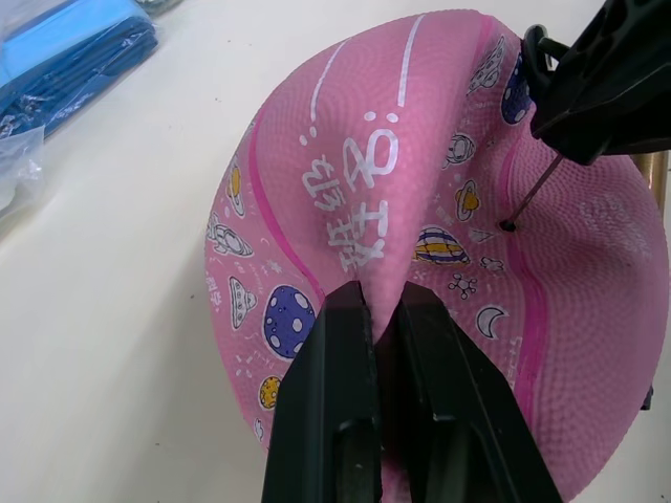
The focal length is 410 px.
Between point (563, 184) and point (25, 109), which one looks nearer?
point (563, 184)

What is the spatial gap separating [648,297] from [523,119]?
7.3cm

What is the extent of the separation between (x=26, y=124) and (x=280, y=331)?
355 millimetres

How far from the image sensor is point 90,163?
13.51 inches

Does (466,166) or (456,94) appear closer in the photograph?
(456,94)

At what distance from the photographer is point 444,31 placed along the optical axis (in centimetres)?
10.5

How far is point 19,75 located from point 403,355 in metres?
0.419

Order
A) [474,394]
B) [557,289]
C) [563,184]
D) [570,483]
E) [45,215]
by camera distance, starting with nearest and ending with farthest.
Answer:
[474,394], [570,483], [557,289], [563,184], [45,215]

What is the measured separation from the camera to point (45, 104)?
1.170ft

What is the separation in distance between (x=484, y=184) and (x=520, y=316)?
5.7 centimetres

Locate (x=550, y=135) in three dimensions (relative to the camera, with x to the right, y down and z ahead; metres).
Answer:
(0.062, -0.033, 0.117)

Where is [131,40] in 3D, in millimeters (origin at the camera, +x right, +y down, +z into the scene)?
(-187, -194, 379)

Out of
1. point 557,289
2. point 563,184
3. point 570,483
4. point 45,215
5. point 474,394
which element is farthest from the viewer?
point 45,215

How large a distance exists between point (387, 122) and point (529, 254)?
86 mm

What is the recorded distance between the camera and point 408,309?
0.074 metres

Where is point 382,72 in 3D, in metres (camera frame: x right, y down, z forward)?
(0.011, -0.040, 0.093)

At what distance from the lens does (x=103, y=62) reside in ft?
1.223

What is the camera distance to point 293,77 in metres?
0.115

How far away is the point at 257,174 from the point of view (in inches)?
4.91

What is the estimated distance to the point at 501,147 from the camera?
0.154m

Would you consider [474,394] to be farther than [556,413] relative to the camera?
No

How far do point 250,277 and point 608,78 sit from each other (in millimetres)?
119

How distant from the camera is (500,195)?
6.16 inches
